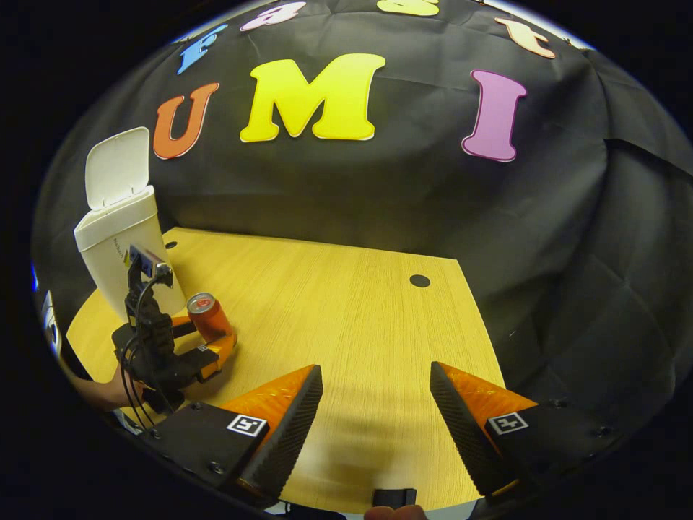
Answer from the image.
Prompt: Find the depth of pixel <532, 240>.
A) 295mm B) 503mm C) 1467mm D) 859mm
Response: B) 503mm

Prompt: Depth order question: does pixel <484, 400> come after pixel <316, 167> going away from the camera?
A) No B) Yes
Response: A) No

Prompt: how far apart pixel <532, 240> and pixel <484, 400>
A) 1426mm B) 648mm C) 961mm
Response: B) 648mm

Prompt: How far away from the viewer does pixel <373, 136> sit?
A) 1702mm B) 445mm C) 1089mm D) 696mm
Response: B) 445mm

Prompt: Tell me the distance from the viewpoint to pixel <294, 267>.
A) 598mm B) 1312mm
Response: A) 598mm

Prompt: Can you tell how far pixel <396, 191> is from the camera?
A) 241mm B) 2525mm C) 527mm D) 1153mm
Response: C) 527mm

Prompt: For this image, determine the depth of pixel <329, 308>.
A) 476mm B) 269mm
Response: A) 476mm

